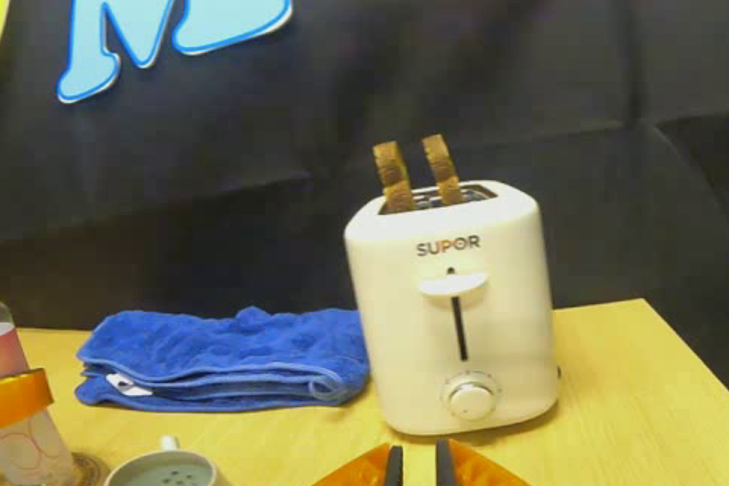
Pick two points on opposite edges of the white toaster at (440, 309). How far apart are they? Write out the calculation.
Real size ≈ 11.4 cm
Edge pixels: (361, 321), (550, 294)
Size in the image = sqrt((550 - 361)^2 + (321 - 294)^2) = 191 px
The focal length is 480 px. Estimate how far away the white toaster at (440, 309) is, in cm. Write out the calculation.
Depth = focal length * real size / size in the image = 480 * 11.4 / 191 = 28.6 cm
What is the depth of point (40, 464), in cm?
20.7
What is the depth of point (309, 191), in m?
0.50
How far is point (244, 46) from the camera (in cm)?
46.2
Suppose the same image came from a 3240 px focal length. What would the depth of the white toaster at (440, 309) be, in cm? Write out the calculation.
Depth = focal length * real size / size in the image = 3240 * 11.4 / 191 = 193.4 cm
